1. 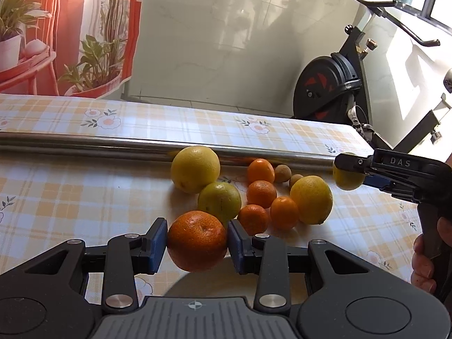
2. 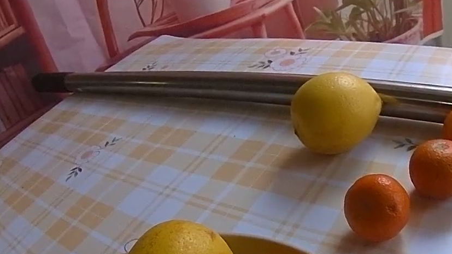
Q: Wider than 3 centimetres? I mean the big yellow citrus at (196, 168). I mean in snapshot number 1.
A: yes
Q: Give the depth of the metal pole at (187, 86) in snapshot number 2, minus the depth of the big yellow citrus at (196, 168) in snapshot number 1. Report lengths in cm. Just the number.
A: 11.7
